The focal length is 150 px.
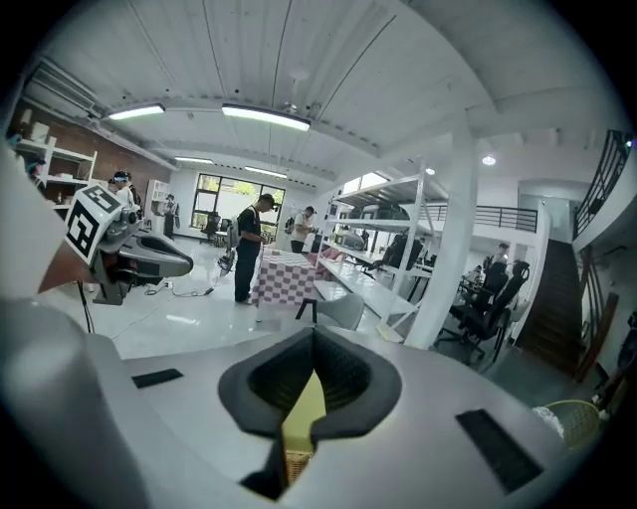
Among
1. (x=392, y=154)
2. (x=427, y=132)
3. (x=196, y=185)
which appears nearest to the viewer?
(x=427, y=132)

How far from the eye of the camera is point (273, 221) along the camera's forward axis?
5500 millimetres

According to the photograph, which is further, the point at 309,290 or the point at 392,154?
the point at 392,154

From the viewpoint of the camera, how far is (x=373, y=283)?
208.5 centimetres

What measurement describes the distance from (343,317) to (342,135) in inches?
100.82

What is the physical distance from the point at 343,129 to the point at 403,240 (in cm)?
206.9

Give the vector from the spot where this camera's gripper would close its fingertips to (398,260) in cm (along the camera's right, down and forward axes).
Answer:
(72.6, 2.3, 110.1)

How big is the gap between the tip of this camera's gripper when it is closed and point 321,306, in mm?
1198

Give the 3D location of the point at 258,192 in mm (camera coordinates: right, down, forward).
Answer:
(-2073, -2165, 5038)

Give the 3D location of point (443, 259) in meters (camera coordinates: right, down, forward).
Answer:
(1.200, 0.074, 1.167)

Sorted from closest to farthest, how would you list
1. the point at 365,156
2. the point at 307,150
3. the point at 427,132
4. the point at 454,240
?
the point at 454,240
the point at 427,132
the point at 365,156
the point at 307,150

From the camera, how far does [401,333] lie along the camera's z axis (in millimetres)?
1640

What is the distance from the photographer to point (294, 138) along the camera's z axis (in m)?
2.54

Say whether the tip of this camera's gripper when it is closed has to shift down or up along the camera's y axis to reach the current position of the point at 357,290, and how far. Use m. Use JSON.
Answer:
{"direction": "down", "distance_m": 0.405}

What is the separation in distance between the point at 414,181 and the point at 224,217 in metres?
5.72

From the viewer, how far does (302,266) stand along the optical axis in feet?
5.49

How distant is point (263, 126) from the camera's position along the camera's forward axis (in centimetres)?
221.0

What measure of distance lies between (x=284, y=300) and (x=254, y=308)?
57.5 cm

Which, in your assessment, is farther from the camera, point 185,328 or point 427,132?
point 427,132

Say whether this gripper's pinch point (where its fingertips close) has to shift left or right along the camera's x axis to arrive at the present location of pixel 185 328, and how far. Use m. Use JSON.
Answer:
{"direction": "left", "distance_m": 1.330}

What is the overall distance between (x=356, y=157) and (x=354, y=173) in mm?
435

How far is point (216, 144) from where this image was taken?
2.91 meters

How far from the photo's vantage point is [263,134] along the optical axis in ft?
8.15

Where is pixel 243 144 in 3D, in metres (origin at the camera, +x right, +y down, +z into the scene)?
(-1.715, -2.556, 2.921)

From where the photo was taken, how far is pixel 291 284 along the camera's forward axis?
5.471 feet

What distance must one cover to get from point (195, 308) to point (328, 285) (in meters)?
2.29

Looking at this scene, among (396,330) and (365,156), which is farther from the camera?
(365,156)
